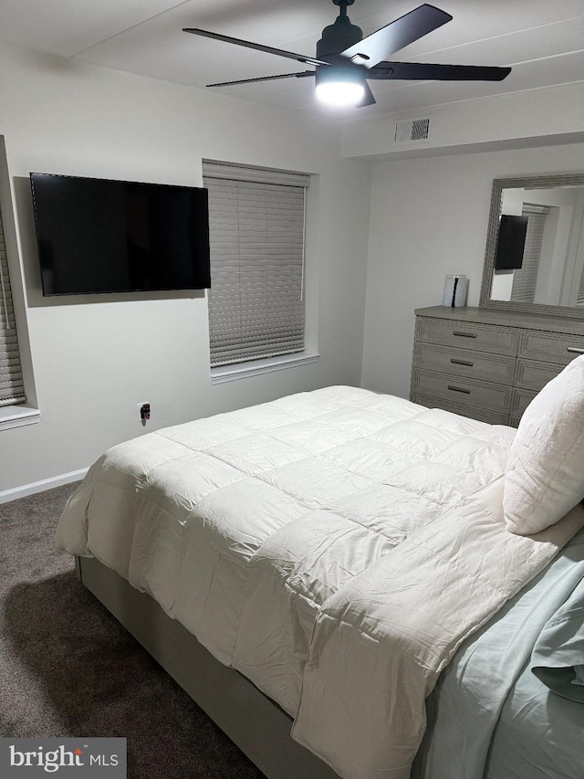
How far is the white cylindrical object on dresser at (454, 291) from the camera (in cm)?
446.1
